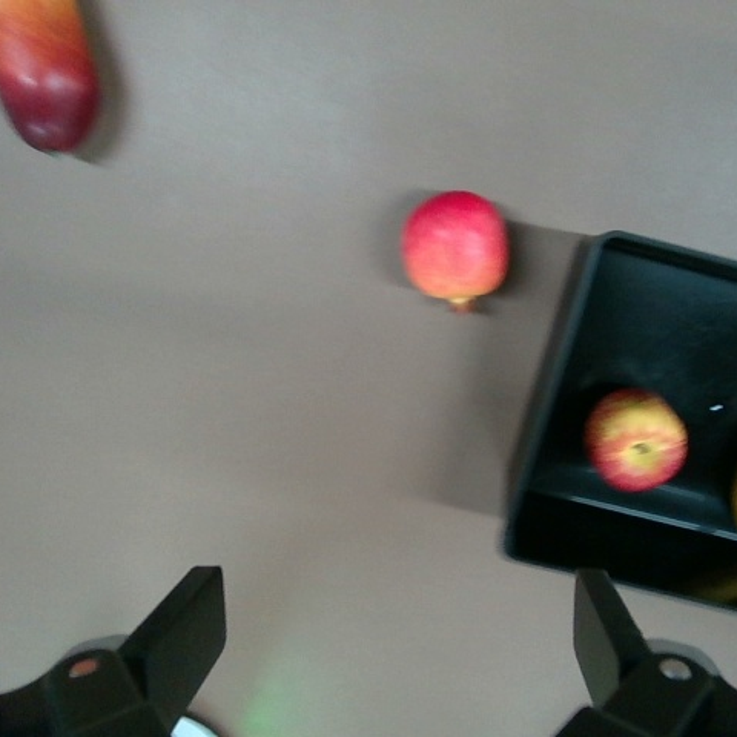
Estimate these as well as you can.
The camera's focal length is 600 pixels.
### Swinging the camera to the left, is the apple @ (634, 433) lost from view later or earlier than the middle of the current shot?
Earlier

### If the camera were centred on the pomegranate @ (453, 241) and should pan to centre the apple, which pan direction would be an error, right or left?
Left

